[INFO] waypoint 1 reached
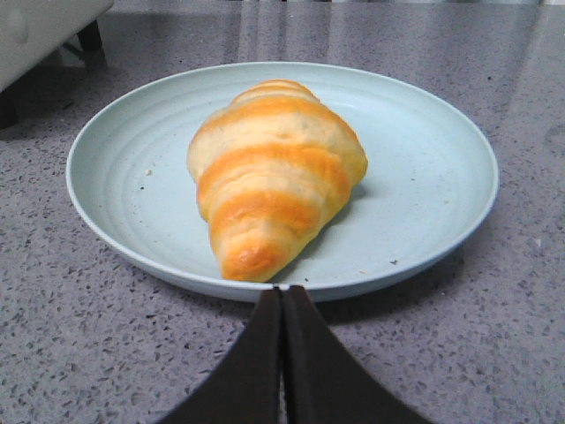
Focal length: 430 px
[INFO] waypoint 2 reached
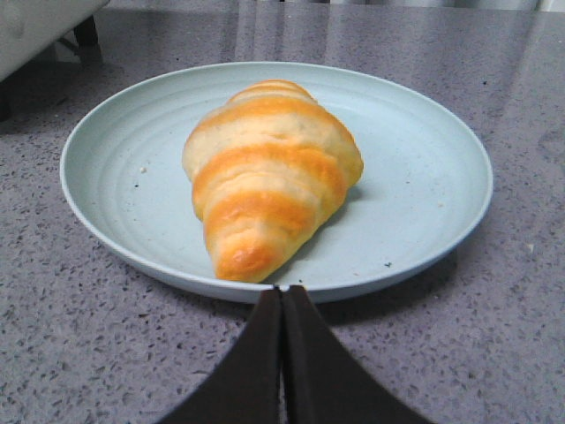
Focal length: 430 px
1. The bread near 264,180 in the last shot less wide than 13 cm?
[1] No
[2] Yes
2
